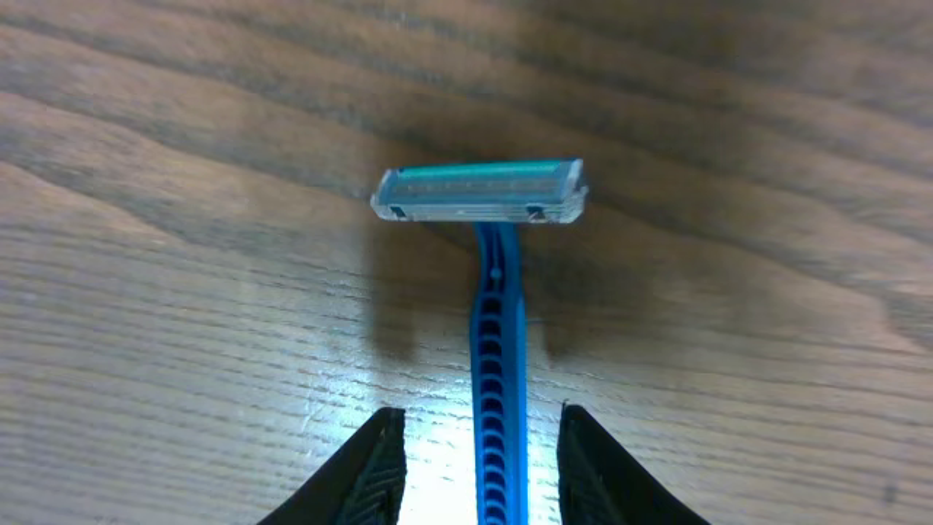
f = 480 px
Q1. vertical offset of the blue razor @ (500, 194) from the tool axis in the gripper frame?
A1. 4.5 centimeters up

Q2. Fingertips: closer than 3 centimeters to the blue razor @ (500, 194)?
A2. No

